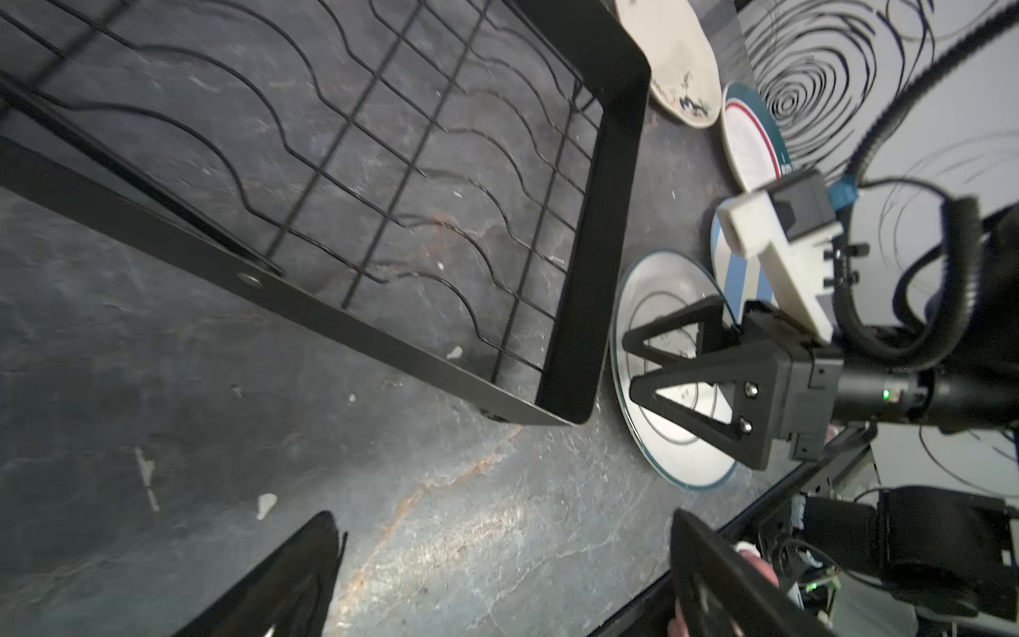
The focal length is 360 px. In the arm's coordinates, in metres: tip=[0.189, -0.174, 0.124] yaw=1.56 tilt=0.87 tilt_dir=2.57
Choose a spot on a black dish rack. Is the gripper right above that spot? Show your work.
Black dish rack: at (377, 162)
Going straight down, the gripper lands at: (384, 472)
Gap right in the picture ≈ -0.018 m
Gap up in the picture ≈ 0.167 m
Picture right, in the arm's axes = (cos(yaw), sin(yaw)) = (cos(1.56), sin(1.56)) = (0.011, 1.000)
Picture up, in the arm's axes = (-sin(yaw), cos(yaw)) = (-1.000, 0.011)
Move = gap right × picture right + gap up × picture up = -0.018 × (0.011, 1.000) + 0.167 × (-1.000, 0.011) = (-0.167, -0.016) m
Target = tip + move = (0.189, -0.174) + (-0.167, -0.016) = (0.022, -0.190) m
Length of the move = √((-0.167)² + (-0.016)²) = 0.168 m
Lined up (within 0.02 m)? 0.168 ≥ 0.02, so no
